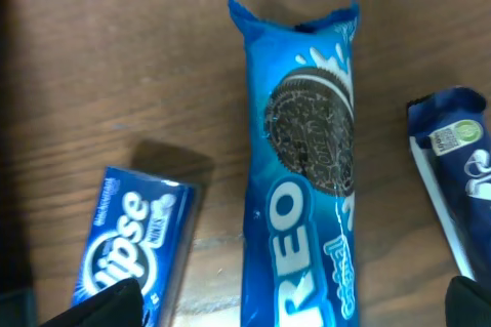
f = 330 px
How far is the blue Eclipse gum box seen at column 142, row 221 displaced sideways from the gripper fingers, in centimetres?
6.1cm to the left
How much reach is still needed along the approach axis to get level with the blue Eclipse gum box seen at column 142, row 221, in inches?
around 1.9in
